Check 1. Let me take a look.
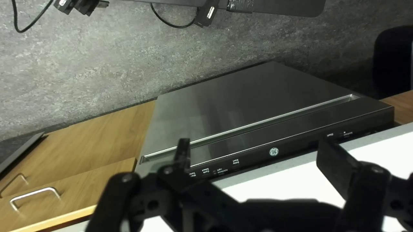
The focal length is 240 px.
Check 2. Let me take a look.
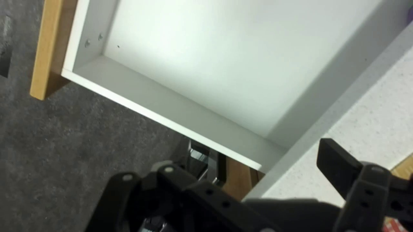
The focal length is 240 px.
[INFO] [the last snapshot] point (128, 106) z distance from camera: 34.7cm
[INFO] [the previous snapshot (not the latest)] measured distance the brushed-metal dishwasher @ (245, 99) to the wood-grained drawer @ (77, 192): 52.1cm
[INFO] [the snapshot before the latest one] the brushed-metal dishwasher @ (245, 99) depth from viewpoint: 75.6cm
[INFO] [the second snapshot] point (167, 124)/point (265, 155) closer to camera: point (167, 124)
